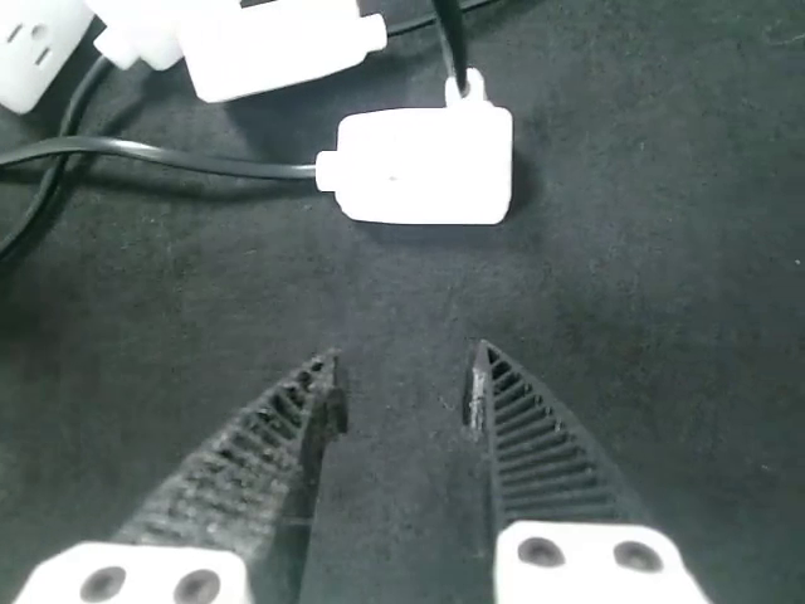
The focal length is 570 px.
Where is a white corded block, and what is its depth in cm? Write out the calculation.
Position in the image: (423, 166)
Edges: (337, 147), (512, 147)
Span in the image = 512 - 337 = 175 px
Actual span ≈ 4.9 cm
Distance from the camera = focal length × actual span / span in the image = 570 × 4.9 / 175 = 16.0 cm
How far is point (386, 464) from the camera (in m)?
0.168
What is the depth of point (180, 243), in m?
0.181
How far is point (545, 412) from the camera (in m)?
0.109
